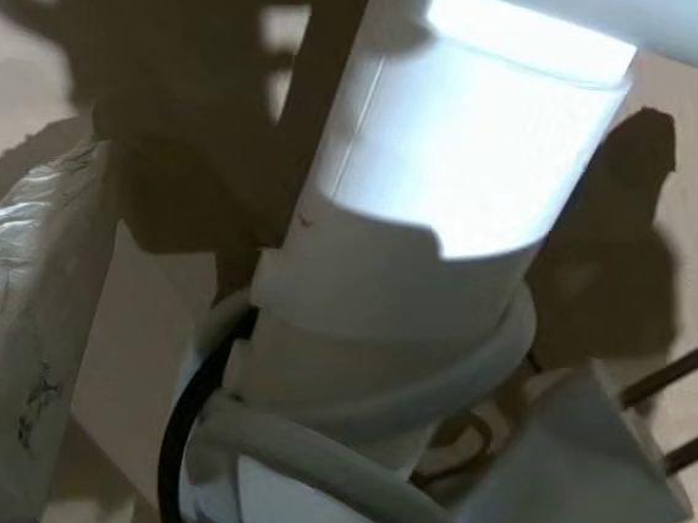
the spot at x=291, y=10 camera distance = 131 millimeters
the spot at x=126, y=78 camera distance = 134 millimeters
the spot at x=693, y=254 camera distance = 165 millimeters
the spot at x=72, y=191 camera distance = 107 millimeters
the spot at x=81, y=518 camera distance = 187 millimeters
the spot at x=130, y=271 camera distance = 154 millimeters
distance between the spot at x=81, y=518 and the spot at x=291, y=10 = 128 millimeters
